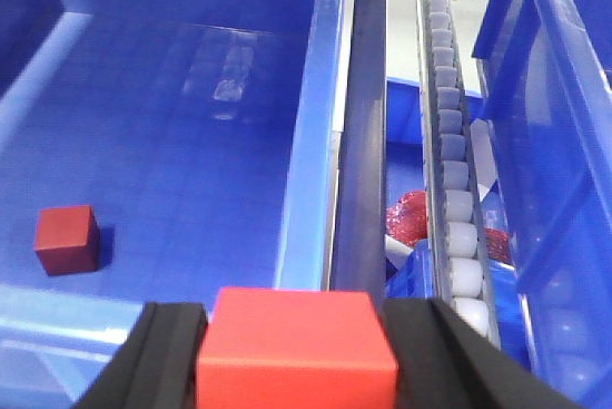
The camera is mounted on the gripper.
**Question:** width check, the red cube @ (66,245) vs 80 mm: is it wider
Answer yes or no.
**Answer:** no

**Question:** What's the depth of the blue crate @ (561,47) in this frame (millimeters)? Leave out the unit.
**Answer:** 344

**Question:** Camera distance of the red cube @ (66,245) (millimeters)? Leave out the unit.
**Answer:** 380

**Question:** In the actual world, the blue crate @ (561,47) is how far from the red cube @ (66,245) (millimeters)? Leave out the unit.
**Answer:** 347

